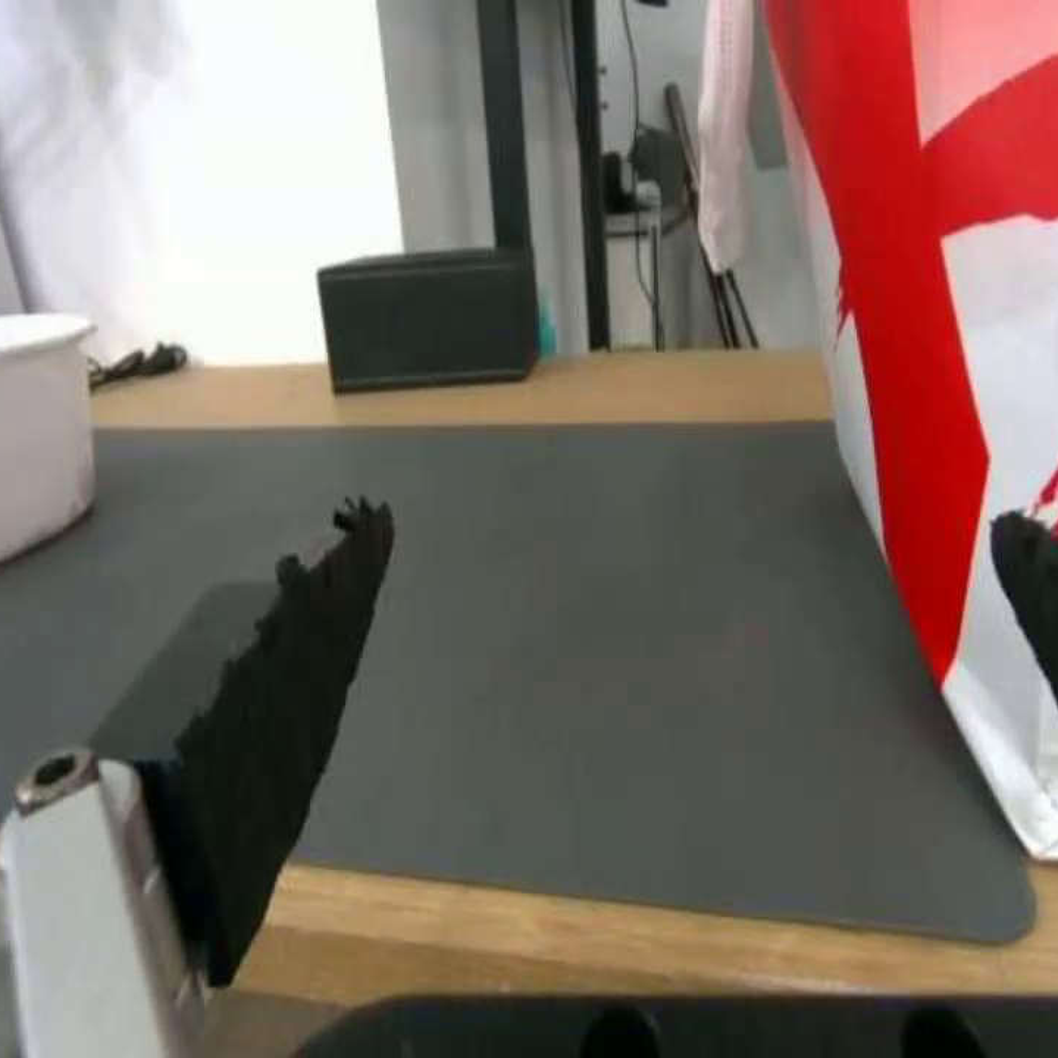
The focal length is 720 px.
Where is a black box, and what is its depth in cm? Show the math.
Pixel: (448, 318)
Opposite edges: (325, 326), (536, 311)
Apparent span = √((536 − 325)² + (326 − 311)²) = 212 px
Physical span ≈ 21.3 cm
Depth = focal length × physical span / apparent span = 720 × 21.3 / 212 = 72.3 cm
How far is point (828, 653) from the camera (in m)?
0.308
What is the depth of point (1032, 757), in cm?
21.8
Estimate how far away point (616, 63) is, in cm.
247.4
